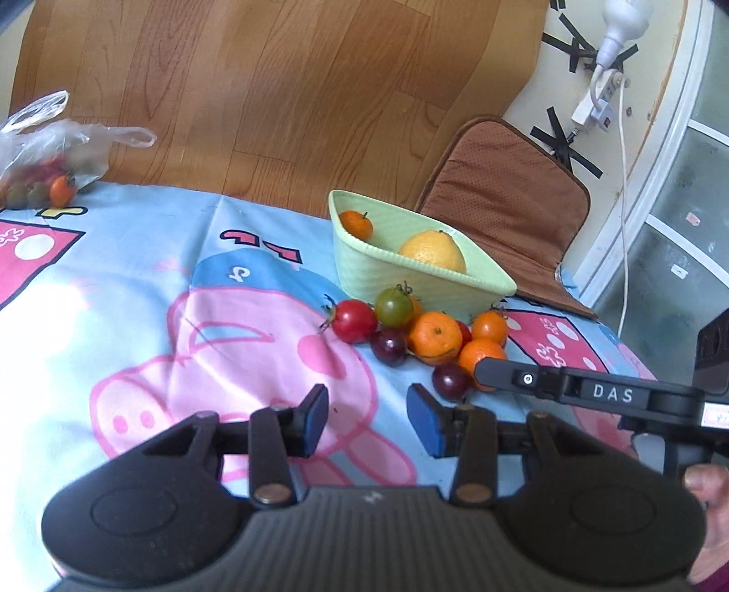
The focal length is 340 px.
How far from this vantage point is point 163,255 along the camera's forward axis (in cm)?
21.9

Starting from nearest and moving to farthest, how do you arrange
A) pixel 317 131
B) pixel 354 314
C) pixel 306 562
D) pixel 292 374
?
pixel 306 562 < pixel 292 374 < pixel 354 314 < pixel 317 131

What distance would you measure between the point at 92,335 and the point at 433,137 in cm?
47.0

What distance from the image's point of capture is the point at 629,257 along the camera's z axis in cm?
59.8

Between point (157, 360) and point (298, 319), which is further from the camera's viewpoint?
point (298, 319)

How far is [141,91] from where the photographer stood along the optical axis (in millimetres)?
286

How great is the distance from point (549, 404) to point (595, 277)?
22.65 inches

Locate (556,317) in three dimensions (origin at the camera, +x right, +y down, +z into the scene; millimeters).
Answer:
(264, 6, 440)

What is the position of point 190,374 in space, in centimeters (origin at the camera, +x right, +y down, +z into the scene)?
(-9.2, 3.1, 15.1)

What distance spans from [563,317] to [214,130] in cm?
55.5

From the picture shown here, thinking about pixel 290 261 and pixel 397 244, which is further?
pixel 397 244

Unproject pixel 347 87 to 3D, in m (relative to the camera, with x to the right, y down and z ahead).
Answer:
(-0.032, -0.285, 0.359)

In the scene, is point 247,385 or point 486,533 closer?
point 486,533

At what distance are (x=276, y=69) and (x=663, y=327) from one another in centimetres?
81.6

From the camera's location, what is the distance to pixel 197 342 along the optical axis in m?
0.17

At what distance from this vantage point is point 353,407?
177 mm

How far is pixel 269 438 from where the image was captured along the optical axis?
0.268ft

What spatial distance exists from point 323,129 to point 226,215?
0.18 metres

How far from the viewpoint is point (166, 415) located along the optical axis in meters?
0.13

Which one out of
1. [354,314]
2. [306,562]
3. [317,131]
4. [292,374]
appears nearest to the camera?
[306,562]

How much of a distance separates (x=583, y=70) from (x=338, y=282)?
58.1 cm

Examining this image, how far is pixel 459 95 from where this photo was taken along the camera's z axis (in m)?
0.39

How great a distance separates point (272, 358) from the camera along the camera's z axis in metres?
0.18
